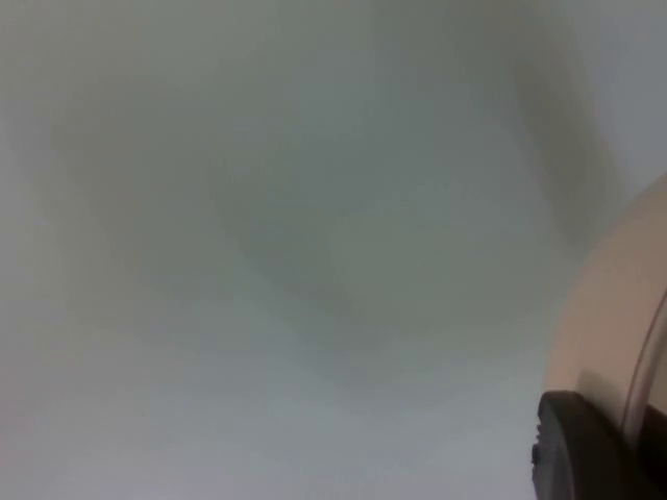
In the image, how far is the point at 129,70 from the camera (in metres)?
0.264

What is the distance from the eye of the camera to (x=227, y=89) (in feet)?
0.871

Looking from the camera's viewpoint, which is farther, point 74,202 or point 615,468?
point 74,202

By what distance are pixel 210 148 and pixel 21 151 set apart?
77mm

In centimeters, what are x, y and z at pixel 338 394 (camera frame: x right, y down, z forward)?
(0.0, 5.7, 27.4)

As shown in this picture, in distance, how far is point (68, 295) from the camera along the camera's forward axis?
268mm

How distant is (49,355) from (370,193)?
5.92 inches

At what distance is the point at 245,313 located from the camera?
27.1 centimetres

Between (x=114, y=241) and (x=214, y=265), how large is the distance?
0.139ft

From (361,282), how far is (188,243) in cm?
7.5

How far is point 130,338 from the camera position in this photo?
0.270m

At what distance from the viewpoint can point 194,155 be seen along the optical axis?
266mm

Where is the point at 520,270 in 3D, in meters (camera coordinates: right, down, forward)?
(0.078, 0.004, 0.273)

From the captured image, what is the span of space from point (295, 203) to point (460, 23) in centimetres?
10.1

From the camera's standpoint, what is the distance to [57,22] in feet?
0.861

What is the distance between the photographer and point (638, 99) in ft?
0.889

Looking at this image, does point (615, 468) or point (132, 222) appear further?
point (132, 222)

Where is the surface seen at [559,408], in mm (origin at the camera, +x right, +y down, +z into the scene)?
(45, 30, 132)

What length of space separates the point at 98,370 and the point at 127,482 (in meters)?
0.049

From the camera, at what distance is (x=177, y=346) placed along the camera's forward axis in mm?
271

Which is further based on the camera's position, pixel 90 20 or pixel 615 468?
pixel 90 20
